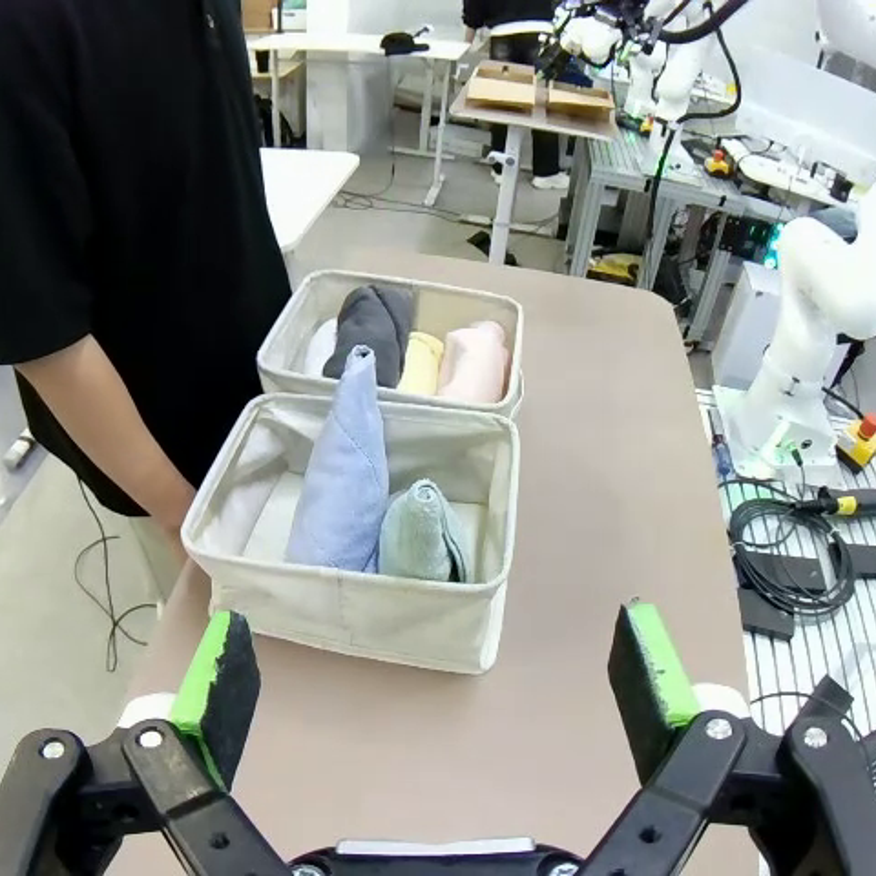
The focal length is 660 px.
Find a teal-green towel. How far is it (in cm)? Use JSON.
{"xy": [422, 537], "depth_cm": 51.6}
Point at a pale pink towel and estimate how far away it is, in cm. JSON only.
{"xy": [475, 365], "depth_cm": 76.6}
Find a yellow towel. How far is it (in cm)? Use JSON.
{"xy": [426, 351], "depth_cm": 83.1}
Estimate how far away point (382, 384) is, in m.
0.72
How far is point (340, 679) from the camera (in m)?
0.58
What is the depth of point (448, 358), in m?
0.79
